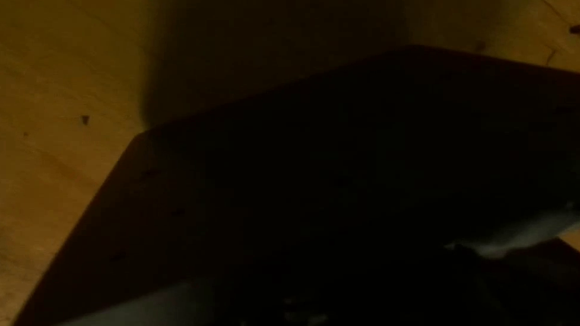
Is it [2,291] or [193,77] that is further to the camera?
[2,291]

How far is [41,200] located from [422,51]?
18.9 cm

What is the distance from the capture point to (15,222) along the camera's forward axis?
20.7 centimetres

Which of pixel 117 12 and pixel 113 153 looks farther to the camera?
pixel 113 153

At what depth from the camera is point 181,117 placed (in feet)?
0.650

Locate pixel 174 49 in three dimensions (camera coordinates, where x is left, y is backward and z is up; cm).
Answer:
(5.0, -18.7, 5.0)

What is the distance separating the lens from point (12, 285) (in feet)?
0.721

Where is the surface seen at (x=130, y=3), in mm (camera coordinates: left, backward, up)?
(67, -178, 67)

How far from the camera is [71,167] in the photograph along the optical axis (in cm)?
20.1

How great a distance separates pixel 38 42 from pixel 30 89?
0.84 inches

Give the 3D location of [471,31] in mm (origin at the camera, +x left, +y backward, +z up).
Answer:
(-82, -201, 60)

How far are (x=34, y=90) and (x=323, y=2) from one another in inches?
5.18

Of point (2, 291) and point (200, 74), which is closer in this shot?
point (200, 74)

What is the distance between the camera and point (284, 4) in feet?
0.611

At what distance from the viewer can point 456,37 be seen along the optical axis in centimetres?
20.2

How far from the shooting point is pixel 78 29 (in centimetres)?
17.9

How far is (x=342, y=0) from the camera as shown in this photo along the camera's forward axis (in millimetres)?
189

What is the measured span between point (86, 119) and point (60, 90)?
0.016 metres

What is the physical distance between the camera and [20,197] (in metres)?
0.203

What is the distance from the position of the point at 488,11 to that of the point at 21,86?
210mm
